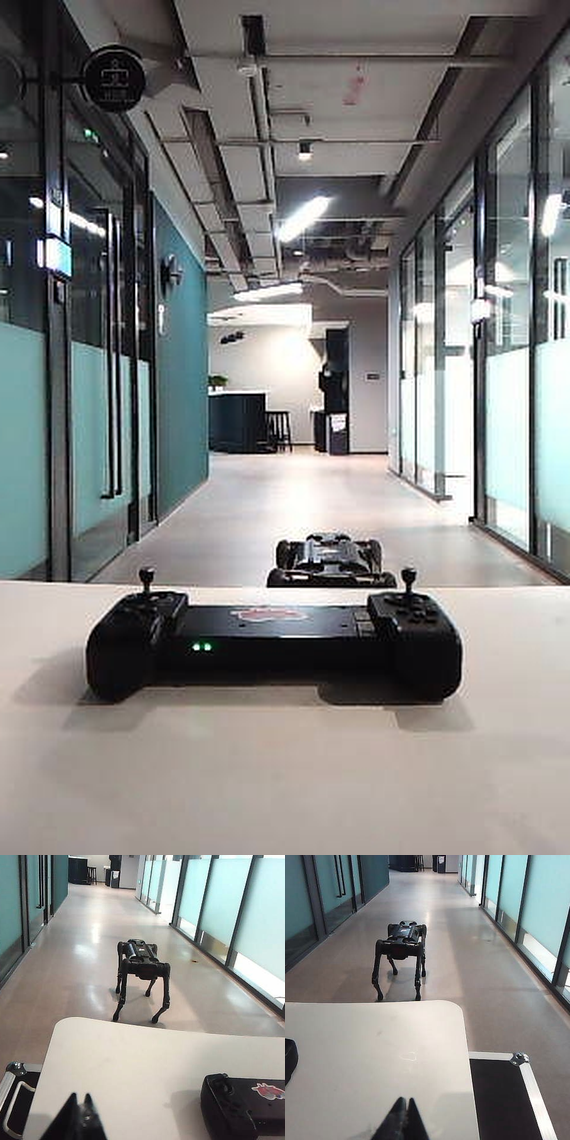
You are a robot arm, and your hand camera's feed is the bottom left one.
<question>what's the forward distance to the remote control seen at (252, 1105) from the fingertips along the tool axis
(A) 0.057m
(B) 0.106m
(C) 0.196m</question>
<answer>C</answer>
<question>How far vertically does the remote control seen at (252, 1105) sit from the gripper's forward line, in the gripper's own frame?
(A) 0.239m down
(B) 0.239m up</question>
<answer>A</answer>
<question>Can you see if the remote control seen at (252, 1105) is left of the fingertips?
(A) No
(B) Yes</question>
<answer>A</answer>
